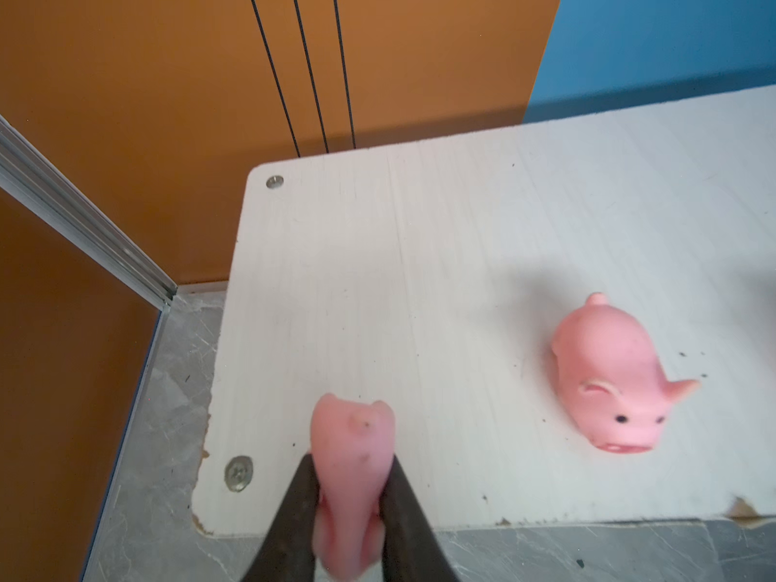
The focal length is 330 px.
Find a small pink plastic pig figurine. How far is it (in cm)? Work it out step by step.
Pixel: (618, 395)
Endpoints: (573, 418), (650, 340)
Size in the image = √((650 − 573)² + (418 − 340)²) = 110 px
True size ≈ 3.6 cm
Depth = focal length × true size ÷ size in the image = 330 × 3.6 ÷ 110 = 10.8 cm
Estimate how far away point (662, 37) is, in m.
0.320
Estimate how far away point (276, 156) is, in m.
0.425
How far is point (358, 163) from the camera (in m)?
0.214
